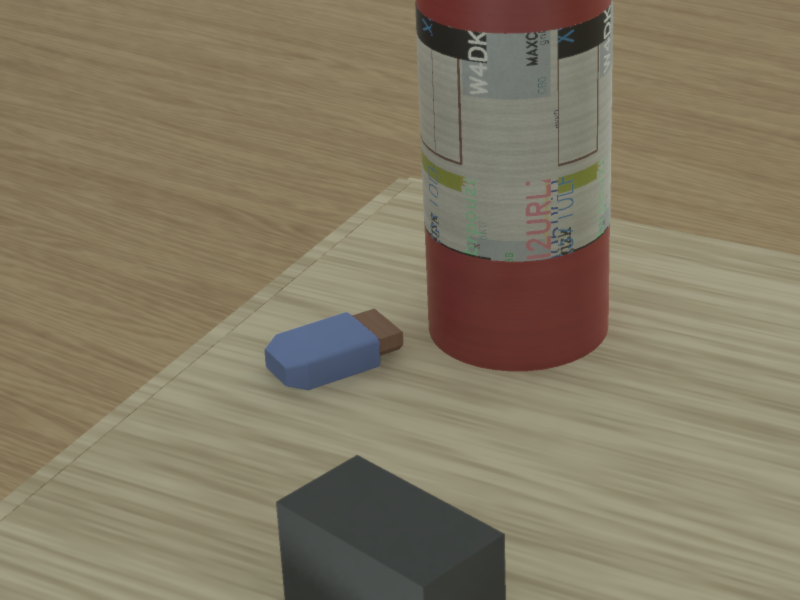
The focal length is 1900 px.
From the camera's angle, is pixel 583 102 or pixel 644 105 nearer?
pixel 583 102

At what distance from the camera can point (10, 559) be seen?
533 mm

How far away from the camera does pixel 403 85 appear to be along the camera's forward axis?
3697 millimetres

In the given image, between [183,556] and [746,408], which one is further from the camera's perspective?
[746,408]

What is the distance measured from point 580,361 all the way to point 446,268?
0.053m

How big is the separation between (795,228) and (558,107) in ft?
8.547

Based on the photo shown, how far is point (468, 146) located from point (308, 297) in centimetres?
10.8

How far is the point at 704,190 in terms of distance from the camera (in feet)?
10.625

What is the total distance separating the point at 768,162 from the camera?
3324 millimetres

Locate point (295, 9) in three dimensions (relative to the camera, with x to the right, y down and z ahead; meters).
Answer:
(-0.225, -0.624, 4.090)

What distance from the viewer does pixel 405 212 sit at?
0.713 metres

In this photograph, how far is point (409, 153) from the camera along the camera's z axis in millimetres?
3420

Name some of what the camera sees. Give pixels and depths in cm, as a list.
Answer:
- plug (331, 349): 60.5 cm

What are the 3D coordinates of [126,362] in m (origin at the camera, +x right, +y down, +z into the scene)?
(-0.405, 0.093, 2.818)

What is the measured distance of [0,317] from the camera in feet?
9.691

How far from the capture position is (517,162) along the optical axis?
1.882 feet

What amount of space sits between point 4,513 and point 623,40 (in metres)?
3.401

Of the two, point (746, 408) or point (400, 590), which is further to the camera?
point (746, 408)
